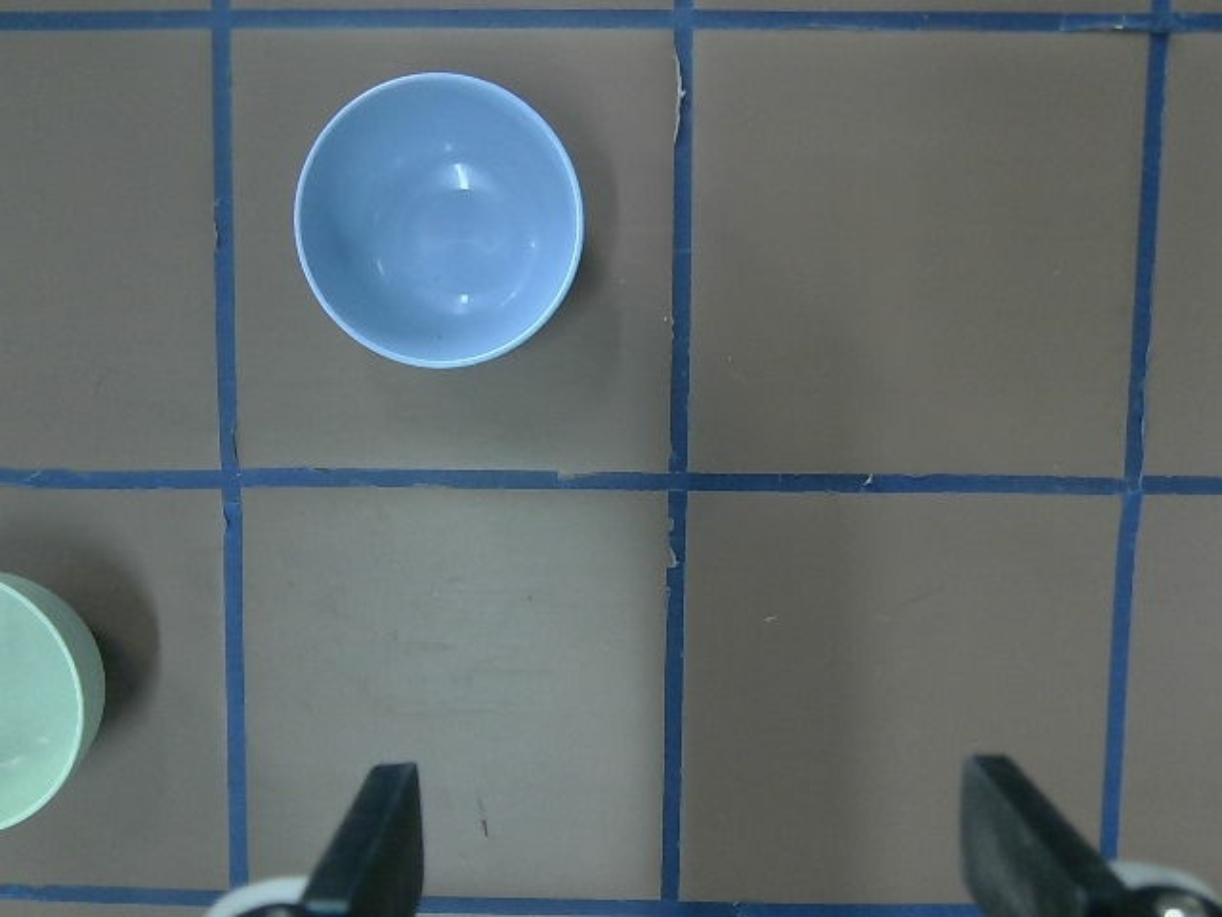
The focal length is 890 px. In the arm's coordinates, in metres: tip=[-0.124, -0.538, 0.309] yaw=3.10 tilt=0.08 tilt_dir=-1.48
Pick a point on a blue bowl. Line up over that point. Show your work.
Blue bowl: at (438, 216)
Spot straight below the gripper: (651, 549)
Offset right in the picture ≈ -0.107 m
Offset up in the picture ≈ 0.176 m
Picture right, in the arm's axes = (cos(yaw), sin(yaw)) = (cos(3.10), sin(3.10)) = (-0.999, 0.042)
Picture up, in the arm's axes = (-sin(yaw), cos(yaw)) = (-0.042, -0.999)
Move = offset right × picture right + offset up × picture up = -0.107 × (-0.999, 0.042) + 0.176 × (-0.042, -0.999) = (0.100, -0.180) m
Target = tip + move = (-0.124, -0.538) + (0.100, -0.180) = (-0.024, -0.718) m
Distance to move = √(0.100² + (-0.180)²) = 0.206 m
Lined up already (within 0.02 m)? 0.206 ≥ 0.02, so no
